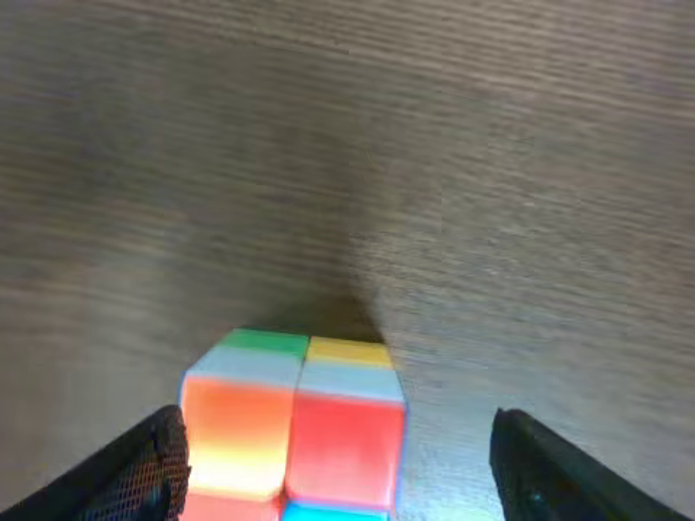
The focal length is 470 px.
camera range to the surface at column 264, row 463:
0.10 m
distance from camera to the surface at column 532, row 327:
0.15 m
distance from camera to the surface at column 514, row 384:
0.15 m
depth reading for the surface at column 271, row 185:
0.15 m
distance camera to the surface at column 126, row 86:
0.14 m
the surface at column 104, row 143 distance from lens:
0.15 m
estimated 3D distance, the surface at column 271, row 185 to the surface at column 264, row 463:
0.08 m
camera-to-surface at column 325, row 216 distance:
0.15 m
